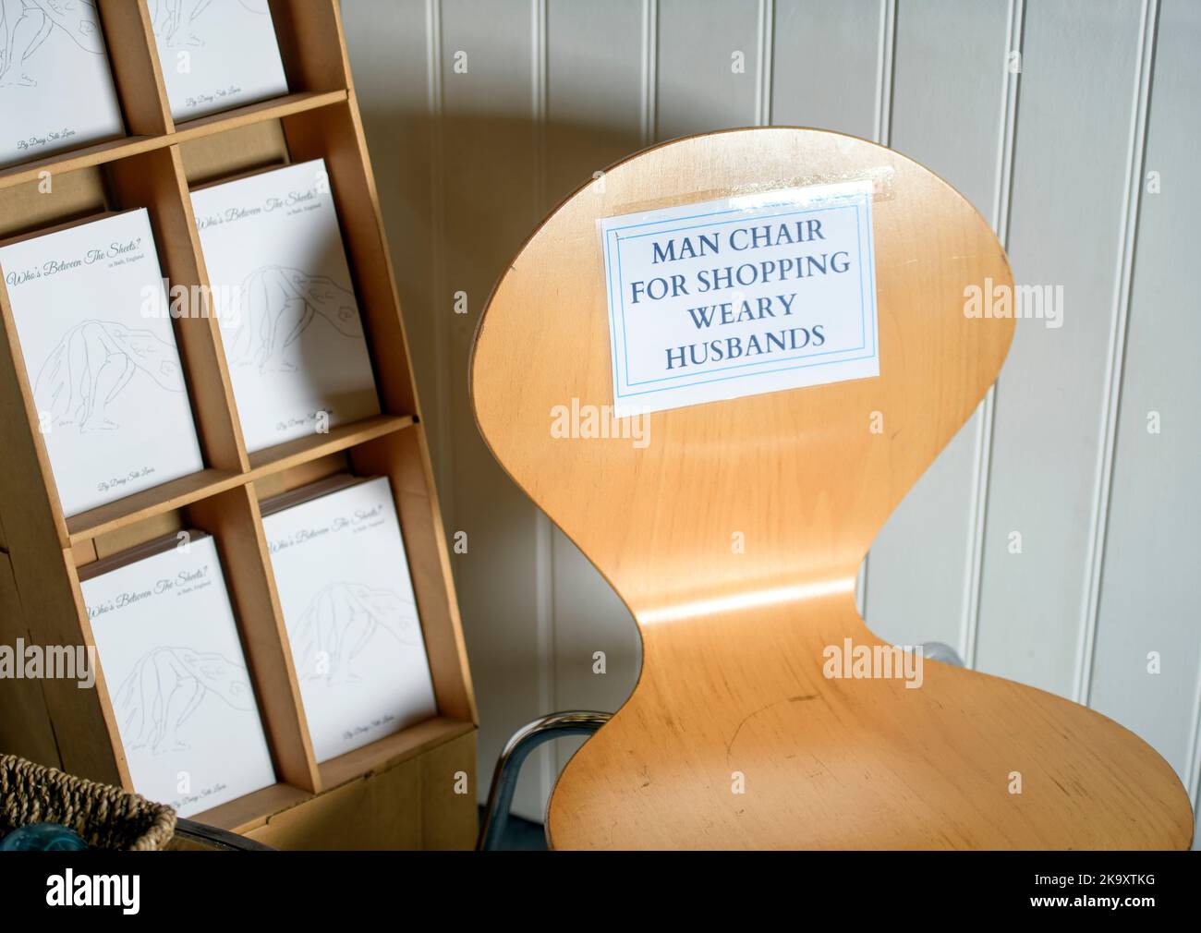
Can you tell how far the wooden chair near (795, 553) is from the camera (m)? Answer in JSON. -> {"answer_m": 1.385}
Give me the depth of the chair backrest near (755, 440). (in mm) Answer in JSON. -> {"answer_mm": 1360}
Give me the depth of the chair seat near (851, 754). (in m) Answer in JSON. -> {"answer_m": 1.251}
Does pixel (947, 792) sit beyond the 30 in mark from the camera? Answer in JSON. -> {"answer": true}
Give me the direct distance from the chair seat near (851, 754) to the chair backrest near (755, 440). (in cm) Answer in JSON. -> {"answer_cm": 25.3}
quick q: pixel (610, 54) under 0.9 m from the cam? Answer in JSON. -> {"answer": false}
